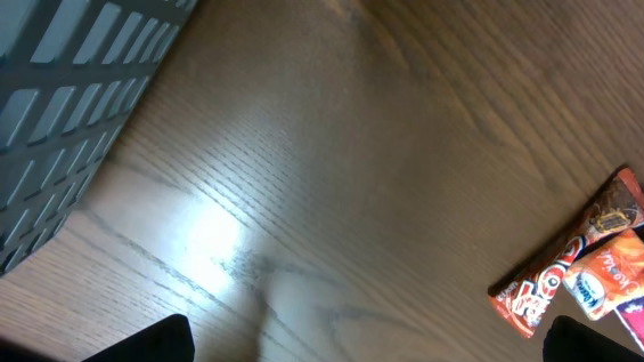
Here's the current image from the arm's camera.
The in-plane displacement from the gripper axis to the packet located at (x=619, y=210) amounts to 22 cm right and 7 cm down.
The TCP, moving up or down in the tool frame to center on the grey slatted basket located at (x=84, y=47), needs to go 7 cm up.
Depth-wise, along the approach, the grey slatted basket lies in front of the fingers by 8 cm.
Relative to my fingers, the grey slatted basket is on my left.
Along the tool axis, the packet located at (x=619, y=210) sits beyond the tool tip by 22 cm.
